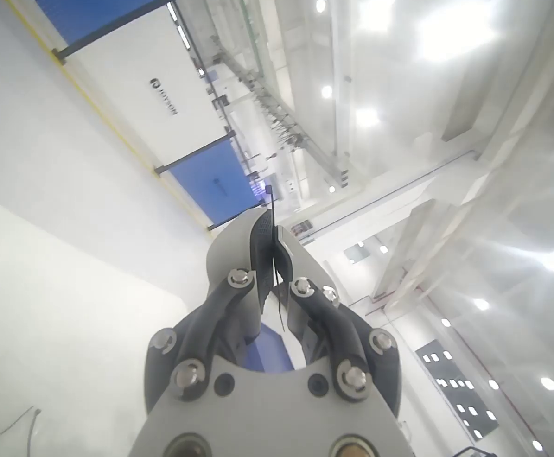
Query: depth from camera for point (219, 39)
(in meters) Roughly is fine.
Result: About 4.44 meters.
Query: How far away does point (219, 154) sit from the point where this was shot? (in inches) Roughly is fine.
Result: I'd say 129 inches.
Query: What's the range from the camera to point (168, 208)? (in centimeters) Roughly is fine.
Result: It's about 284 centimeters away.
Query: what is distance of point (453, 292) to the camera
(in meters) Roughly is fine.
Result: Estimated at 5.98 meters.
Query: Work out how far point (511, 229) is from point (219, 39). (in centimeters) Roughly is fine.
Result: Roughly 684 centimeters.
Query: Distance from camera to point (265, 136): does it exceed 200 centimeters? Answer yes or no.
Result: Yes
